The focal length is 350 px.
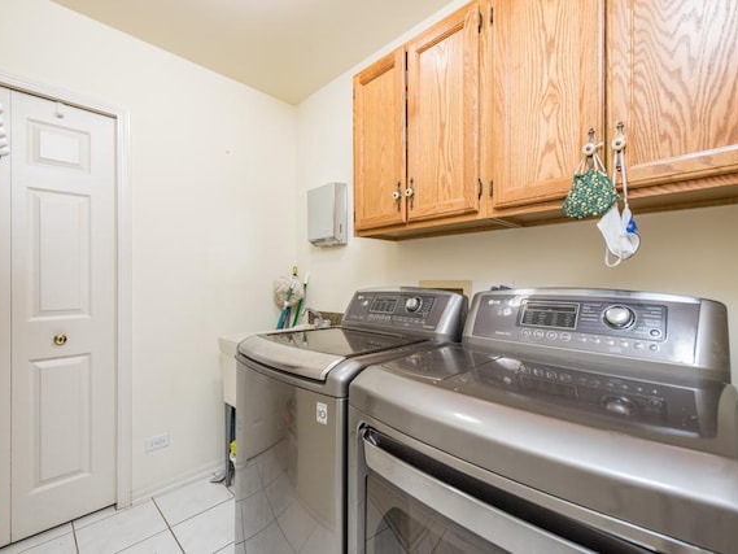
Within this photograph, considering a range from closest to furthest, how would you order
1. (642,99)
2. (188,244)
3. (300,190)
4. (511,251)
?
(642,99)
(511,251)
(188,244)
(300,190)

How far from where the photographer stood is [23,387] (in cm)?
173

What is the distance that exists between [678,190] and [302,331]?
1.32m

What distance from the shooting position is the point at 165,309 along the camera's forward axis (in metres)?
2.11

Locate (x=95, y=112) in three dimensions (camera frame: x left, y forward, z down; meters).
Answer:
(1.46, 1.91, -0.88)

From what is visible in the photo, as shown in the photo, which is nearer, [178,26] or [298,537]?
[298,537]

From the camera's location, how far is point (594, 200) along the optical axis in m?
0.91

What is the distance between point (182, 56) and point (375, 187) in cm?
161

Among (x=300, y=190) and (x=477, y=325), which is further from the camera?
(x=300, y=190)

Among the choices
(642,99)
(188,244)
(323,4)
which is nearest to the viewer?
(642,99)

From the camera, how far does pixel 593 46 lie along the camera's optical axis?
3.07ft

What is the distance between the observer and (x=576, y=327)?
927 mm

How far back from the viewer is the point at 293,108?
8.93 feet

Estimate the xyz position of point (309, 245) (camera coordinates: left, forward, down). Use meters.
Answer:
(0.43, 2.57, -0.23)

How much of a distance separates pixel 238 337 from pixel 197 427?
700 mm

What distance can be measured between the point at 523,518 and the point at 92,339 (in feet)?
7.20

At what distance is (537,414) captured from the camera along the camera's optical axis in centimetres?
56

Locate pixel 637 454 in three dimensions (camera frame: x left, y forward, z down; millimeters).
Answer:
(-363, 452, 240)

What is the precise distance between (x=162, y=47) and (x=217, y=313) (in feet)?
5.32

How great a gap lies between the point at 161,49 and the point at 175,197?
34.2 inches

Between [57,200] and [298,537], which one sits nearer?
[298,537]

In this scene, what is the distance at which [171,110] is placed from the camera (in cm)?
215

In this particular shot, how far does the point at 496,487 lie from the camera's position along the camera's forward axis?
0.57 meters
